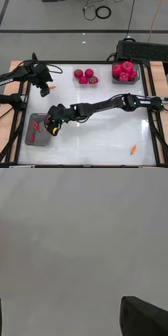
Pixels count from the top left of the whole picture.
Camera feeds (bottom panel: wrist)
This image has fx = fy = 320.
camera depth of pixel <103, 321> = 0.205 m
pixel <163, 181> camera distance = 0.212 m
measured depth of pixel <146, 274> = 0.211 m
camera-to-pixel <29, 188> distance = 0.191 m
pixel <68, 233> depth from viewpoint = 0.198 m
